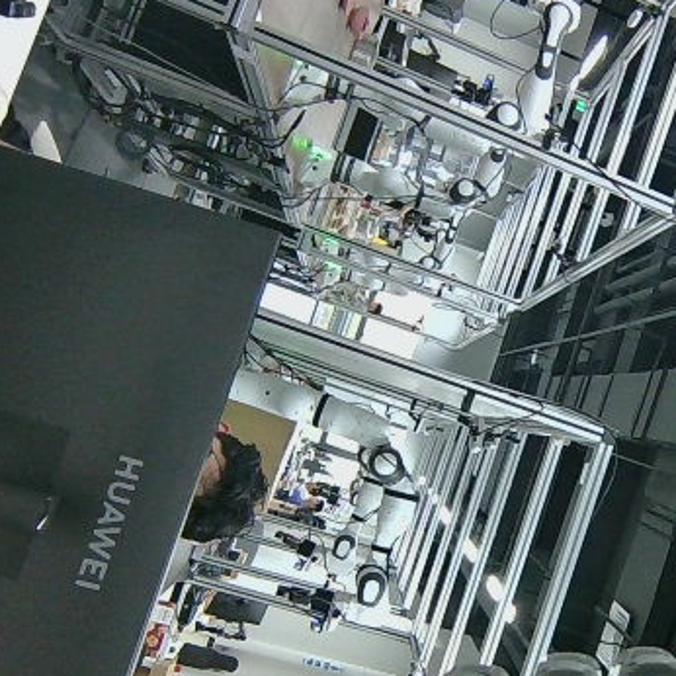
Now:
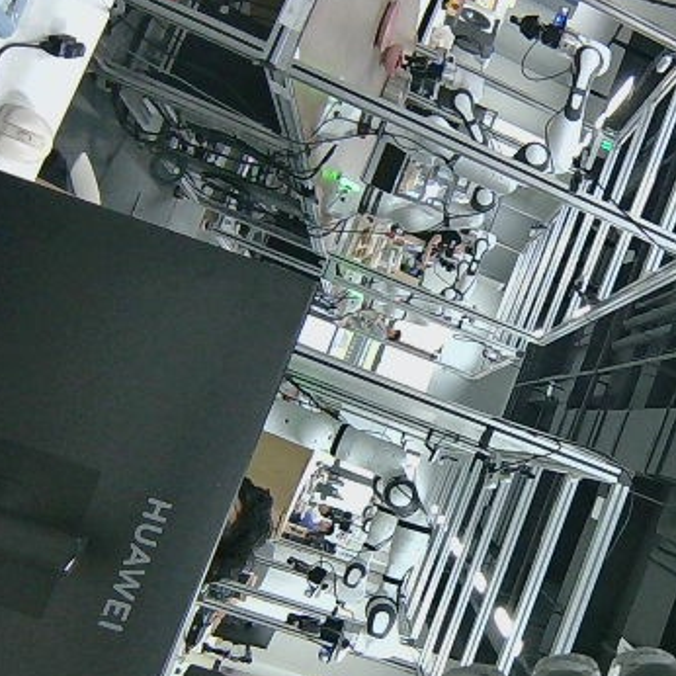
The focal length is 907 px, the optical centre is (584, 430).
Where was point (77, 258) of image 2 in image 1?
[34, 215]
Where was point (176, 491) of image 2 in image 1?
[147, 448]
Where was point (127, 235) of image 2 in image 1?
[85, 189]
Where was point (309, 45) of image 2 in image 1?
[271, 7]
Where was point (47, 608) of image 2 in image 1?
[23, 569]
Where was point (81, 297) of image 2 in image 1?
[40, 255]
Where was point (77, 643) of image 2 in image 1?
[54, 603]
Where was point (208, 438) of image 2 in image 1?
[177, 393]
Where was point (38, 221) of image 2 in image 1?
out of view
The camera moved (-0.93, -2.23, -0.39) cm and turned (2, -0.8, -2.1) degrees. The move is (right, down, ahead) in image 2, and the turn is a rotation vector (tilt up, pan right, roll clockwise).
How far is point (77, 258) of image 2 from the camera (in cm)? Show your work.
Same point in image 1: (34, 215)
Lens distortion: small
With the camera's turn undone = (34, 215) rotated by (-2, 0.8, 2.1) degrees = (63, 230)
Parallax in y = 230 - 258 = -28 px
Pixels from centre = 230 - 430 = -200 px
Depth = (focal length * move down - pixels from centre * move ahead) / parallax = (907 * (-2.23) - (-200) * (-0.39)) / (-28) = (-2022.61 - 78) / (-28) = -2100.61 / (-28) = 75.0 cm
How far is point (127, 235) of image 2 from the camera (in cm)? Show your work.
Same point in image 1: (85, 189)
Lens distortion: small
With the camera's turn undone = (85, 189) rotated by (-2, 0.8, 2.1) degrees = (114, 207)
Parallax in y = 207 - 235 = -28 px
Pixels from centre = 207 - 430 = -223 px
Depth = (focal length * move down - pixels from centre * move ahead) / parallax = (907 * (-2.23) - (-223) * (-0.39)) / (-28) = (-2022.61 - 86.97) / (-28) = -2109.58 / (-28) = 75.3 cm
